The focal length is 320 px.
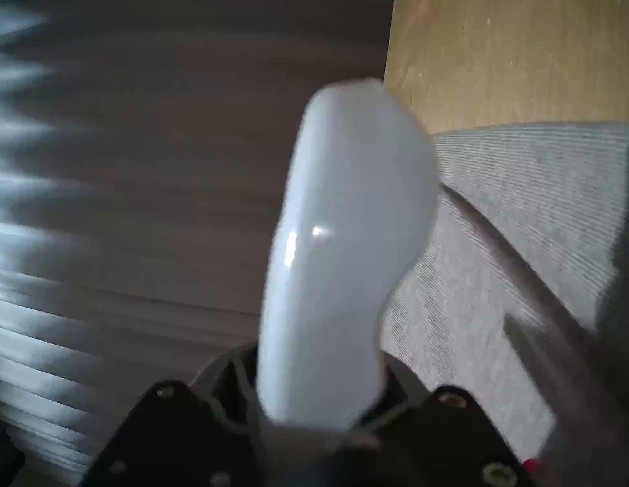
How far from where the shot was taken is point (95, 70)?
3.224 feet

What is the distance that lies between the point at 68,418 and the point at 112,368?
0.611m

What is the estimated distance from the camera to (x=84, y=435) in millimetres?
1517

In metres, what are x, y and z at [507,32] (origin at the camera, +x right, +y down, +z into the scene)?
(0.093, -0.102, 0.132)

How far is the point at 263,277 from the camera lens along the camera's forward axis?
1200 millimetres

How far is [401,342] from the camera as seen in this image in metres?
0.229

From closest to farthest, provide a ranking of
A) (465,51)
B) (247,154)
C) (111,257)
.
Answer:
1. (465,51)
2. (247,154)
3. (111,257)

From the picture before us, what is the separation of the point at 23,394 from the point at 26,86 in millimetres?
1683

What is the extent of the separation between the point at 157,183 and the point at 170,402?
1194mm

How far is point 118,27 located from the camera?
3.057ft

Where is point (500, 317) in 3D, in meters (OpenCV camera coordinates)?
(0.074, 0.030, 0.118)

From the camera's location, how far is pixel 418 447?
0.201 ft

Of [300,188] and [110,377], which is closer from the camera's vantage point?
[300,188]

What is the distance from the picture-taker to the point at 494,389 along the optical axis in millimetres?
116

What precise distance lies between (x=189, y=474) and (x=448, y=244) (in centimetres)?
16.1

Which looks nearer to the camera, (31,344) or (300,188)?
(300,188)

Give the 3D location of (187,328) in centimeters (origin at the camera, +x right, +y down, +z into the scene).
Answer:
(-52.7, 35.5, 126.6)

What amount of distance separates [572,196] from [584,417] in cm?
6.3

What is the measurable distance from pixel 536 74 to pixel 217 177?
1084 mm

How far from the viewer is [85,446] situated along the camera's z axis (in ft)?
5.097

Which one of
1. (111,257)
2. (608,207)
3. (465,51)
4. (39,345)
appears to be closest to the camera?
(608,207)

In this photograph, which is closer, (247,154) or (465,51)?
(465,51)

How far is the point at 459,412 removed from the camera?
0.236ft
